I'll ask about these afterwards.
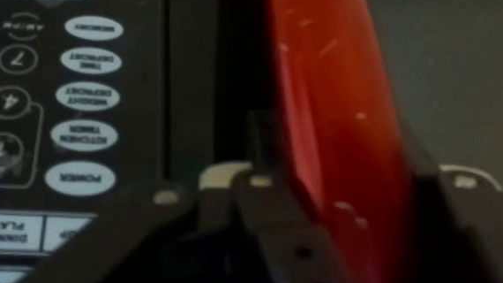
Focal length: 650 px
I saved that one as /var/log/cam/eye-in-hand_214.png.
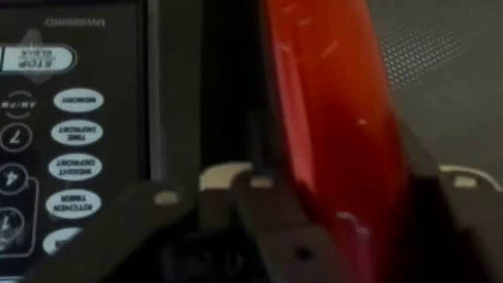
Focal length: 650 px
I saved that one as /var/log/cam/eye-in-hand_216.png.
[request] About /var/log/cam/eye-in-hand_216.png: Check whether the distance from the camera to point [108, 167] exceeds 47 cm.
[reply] No
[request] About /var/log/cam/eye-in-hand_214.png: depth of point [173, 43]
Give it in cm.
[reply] It's 19.3 cm away.
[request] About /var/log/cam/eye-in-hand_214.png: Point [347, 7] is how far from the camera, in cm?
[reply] 15.4 cm, roughly.
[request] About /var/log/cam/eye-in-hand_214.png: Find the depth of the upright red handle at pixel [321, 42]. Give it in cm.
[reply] Looks like 14.8 cm.
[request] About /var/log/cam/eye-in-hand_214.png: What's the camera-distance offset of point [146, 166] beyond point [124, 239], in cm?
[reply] About 6.0 cm further away.
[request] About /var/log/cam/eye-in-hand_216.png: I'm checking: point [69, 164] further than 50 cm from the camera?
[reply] No
